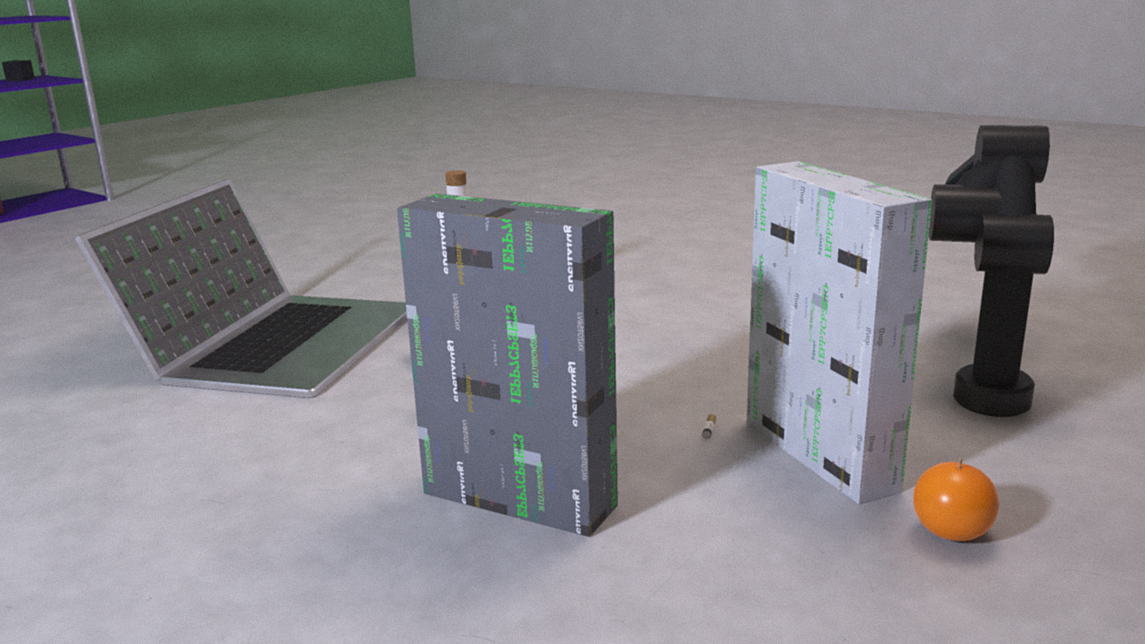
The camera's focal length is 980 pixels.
| camera-to-battery at pixel 709,426 distance | 112.8 cm. |
| far object the laptop at pixel 225,301 vs the box at pixel 514,355 | The laptop. |
| the surface at 1044,245 camera distance | 107.9 cm. |
| estimated depth of the surface at 523,374 | 91.2 cm. |
| camera distance difference the surface at 1124,364 vs the surface at 797,464 | 22.3 cm. |
| the surface at 560,64 observed depth | 409.0 cm. |
| distance between the battery at pixel 709,426 and the laptop at pixel 225,301 | 77.0 cm. |
| depth at the surface at 725,278 | 166.4 cm. |
